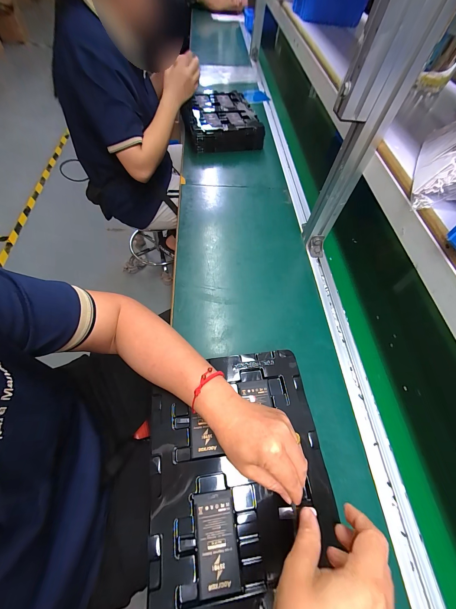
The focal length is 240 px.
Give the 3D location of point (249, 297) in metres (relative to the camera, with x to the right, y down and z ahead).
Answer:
(0.043, -0.014, 0.487)

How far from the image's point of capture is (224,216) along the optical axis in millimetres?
609

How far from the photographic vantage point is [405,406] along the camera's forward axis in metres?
0.62

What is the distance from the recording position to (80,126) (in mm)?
720

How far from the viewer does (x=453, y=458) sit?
55.4 centimetres

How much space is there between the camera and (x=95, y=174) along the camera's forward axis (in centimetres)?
85.0

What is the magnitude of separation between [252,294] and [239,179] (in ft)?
1.24

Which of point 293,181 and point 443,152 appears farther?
point 293,181

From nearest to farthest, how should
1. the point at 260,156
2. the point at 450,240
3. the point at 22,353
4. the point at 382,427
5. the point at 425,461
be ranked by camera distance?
the point at 22,353
the point at 450,240
the point at 382,427
the point at 425,461
the point at 260,156

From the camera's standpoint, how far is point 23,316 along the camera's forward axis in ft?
0.80

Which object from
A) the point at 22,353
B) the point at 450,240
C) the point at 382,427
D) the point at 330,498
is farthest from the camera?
the point at 382,427

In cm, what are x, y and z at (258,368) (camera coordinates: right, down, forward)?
(4.7, 9.8, 37.2)

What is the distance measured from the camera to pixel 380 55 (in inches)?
11.82

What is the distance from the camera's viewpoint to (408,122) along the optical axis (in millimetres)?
563

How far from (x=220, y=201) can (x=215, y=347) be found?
1.309 feet

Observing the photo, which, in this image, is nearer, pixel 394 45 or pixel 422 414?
pixel 394 45

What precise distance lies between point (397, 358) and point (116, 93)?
987 mm

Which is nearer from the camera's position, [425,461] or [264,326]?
[264,326]

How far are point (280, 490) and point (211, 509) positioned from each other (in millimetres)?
89

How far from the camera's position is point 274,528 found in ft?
1.07

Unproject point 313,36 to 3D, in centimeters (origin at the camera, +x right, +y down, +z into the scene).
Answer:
(24.8, -77.4, 70.4)

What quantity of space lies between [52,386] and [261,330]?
0.32m

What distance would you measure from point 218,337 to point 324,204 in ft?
1.10
